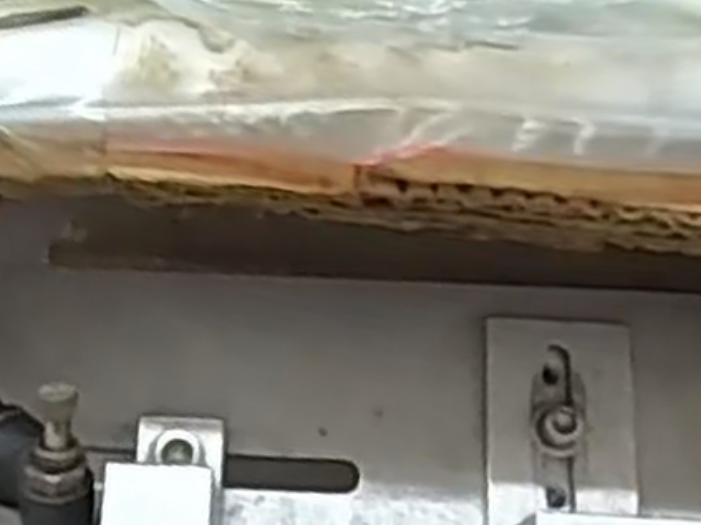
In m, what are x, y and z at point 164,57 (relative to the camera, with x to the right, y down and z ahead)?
(-0.036, -0.040, 0.246)

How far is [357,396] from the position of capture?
0.321 meters

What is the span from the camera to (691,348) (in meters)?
0.332

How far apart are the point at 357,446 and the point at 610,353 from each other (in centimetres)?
6.6

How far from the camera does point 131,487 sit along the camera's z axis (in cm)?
24.1

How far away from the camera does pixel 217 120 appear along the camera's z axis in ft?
0.785

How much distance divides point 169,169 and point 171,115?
0.037 ft

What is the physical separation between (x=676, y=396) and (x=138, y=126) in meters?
0.158

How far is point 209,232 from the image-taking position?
1.172 feet

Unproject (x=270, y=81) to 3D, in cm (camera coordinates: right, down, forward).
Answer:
(-1.5, -3.4, 24.4)

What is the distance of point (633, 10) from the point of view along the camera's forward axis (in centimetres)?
25.6

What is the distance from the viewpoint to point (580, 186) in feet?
0.810

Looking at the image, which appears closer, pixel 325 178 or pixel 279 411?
pixel 325 178

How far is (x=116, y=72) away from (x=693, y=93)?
4.34 inches

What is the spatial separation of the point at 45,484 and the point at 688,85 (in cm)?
14.3

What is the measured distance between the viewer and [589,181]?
0.811 ft

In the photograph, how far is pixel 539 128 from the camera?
0.236 metres

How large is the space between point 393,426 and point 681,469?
0.069 metres

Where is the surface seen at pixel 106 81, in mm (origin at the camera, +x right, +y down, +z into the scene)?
(-47, -35, 244)

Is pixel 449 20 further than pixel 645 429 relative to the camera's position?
No

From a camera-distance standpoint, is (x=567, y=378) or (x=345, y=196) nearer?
(x=345, y=196)
